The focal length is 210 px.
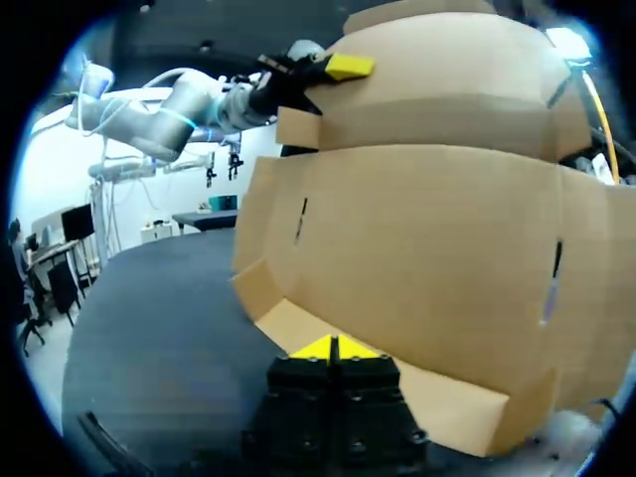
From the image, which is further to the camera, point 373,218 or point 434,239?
point 373,218

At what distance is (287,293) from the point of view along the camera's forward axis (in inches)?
7.37

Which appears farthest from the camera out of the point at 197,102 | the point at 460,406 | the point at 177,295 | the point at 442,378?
the point at 197,102

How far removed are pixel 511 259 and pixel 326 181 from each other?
142 mm

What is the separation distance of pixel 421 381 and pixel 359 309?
0.213 ft

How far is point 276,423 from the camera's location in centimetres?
4.8

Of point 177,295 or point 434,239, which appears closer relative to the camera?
point 434,239

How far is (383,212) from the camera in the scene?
0.128 meters

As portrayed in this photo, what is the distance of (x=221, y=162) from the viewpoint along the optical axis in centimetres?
181.6

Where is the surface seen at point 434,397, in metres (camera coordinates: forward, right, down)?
(0.087, 0.058, 0.081)

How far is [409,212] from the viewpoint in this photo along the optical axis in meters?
0.117

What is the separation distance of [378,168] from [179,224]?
2336 mm

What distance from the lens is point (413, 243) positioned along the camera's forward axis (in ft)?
0.376

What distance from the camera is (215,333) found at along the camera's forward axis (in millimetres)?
142

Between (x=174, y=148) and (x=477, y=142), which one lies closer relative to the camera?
(x=477, y=142)

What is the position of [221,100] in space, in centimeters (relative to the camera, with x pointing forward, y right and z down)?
(25.9, -20.2, -28.0)

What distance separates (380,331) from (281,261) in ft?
0.360

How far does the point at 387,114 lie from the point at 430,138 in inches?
1.65

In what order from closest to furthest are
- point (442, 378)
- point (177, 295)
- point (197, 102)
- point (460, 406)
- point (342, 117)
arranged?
point (460, 406) < point (442, 378) < point (342, 117) < point (177, 295) < point (197, 102)

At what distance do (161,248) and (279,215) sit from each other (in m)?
0.404

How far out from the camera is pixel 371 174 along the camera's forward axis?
13.5 centimetres

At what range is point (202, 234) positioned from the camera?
1.829 feet

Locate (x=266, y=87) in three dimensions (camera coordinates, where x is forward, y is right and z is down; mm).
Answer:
(180, -79, -201)
